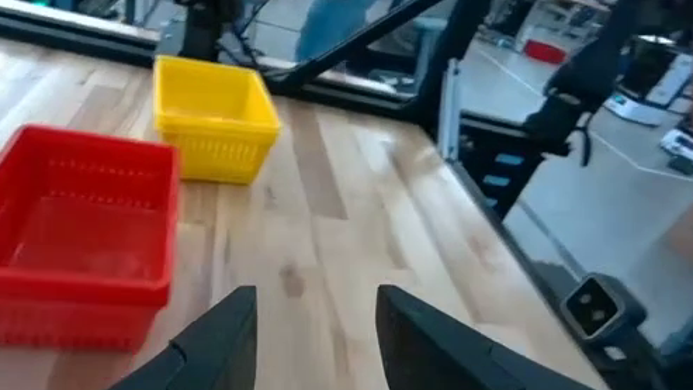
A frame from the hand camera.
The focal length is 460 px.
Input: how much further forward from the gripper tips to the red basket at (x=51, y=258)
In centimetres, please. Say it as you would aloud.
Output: Nineteen centimetres.
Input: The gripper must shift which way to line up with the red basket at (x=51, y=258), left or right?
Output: Left.
